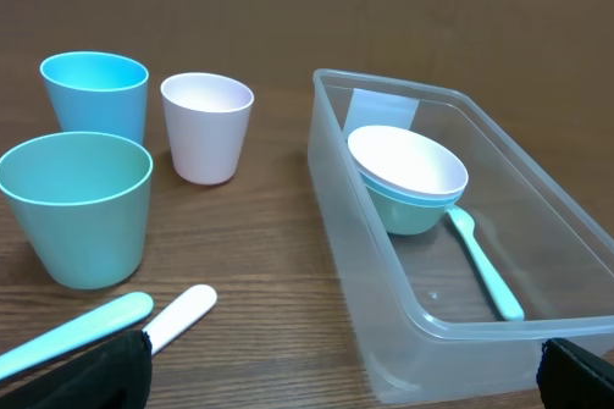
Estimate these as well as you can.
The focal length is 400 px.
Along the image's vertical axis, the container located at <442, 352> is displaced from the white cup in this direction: down.
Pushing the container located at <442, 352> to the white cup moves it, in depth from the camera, farther
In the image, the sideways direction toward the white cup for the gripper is left.
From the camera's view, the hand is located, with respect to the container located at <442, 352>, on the left.
